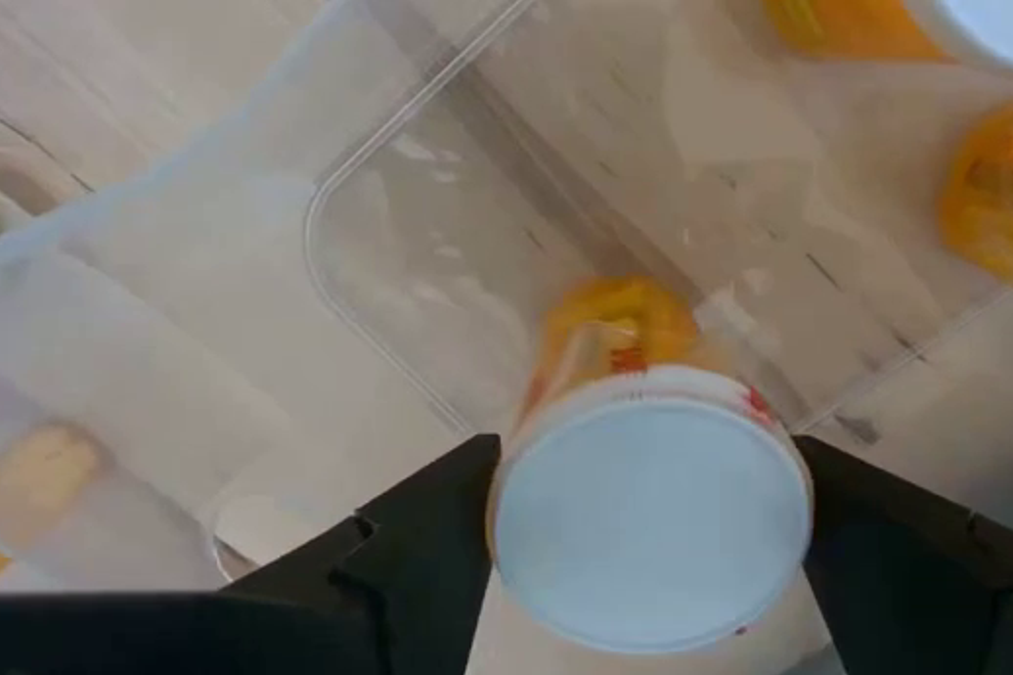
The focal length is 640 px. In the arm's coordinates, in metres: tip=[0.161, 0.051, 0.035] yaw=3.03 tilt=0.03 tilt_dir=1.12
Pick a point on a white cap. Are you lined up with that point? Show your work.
White cap: pixel (650, 507)
Going straight down, the gripper lands at: (652, 459)
Offset right in the picture ≈ -0.003 m
Offset up in the picture ≈ 0.007 m (measured parallel to the ground, though from here the point appears below the landing spot)
Picture right, in the arm's axes = (cos(yaw), sin(yaw)) = (cos(3.03), sin(3.03)) = (-0.994, 0.111)
Picture up, in the arm's axes = (-sin(yaw), cos(yaw)) = (-0.111, -0.994)
Move = offset right × picture right + offset up × picture up = -0.003 × (-0.994, 0.111) + 0.007 × (-0.111, -0.994) = (0.002, -0.007) m
New position = tip + move = (0.161, 0.051) + (0.002, -0.007) = (0.163, 0.044) m
Length of the move = √(0.002² + (-0.007)²) = 0.007 m
Lined up (within 0.02 m)? 0.007 < 0.02, so yes
